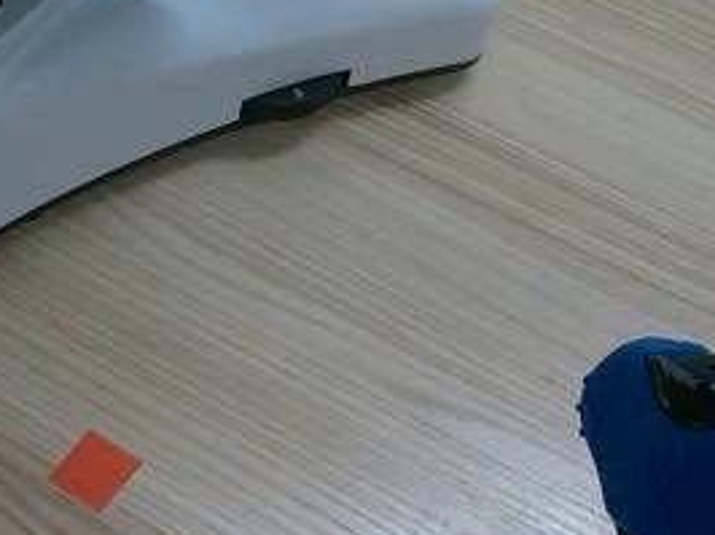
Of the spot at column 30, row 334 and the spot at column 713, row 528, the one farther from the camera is the spot at column 30, row 334.
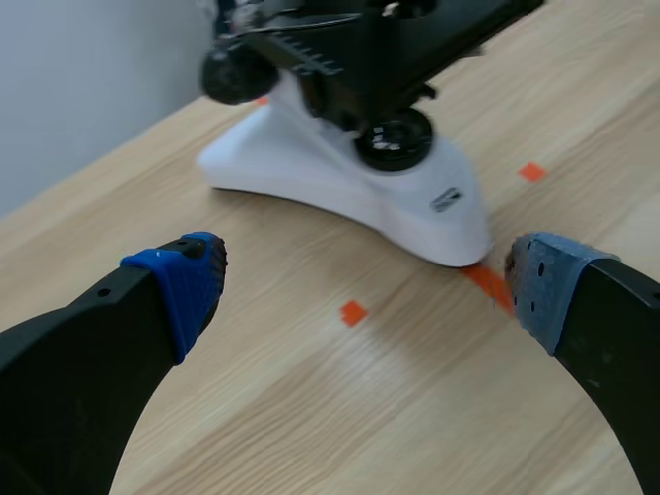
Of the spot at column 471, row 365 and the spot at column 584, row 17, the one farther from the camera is the spot at column 584, row 17.
